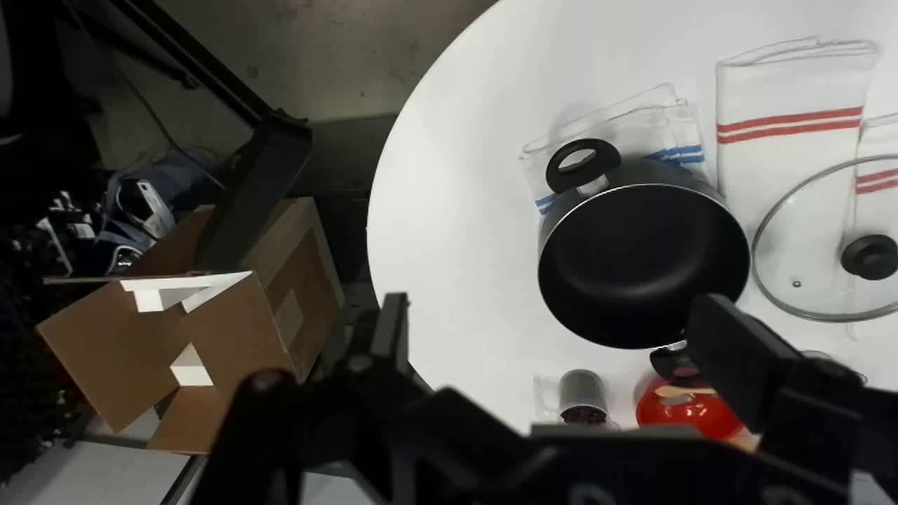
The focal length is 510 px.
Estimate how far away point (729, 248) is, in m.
0.66
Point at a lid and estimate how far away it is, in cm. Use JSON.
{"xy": [824, 247], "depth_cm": 68.8}
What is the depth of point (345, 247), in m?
1.20
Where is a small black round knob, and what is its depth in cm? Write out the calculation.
Pixel: (871, 253)
Opposite edges: (869, 235), (869, 279)
Span in pixels = 279 - 235 = 44 px
True span ≈ 5.6 cm
Depth = focal length × true span / span in pixels = 510 × 5.6 / 44 = 64.9 cm
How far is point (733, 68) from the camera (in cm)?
58.1
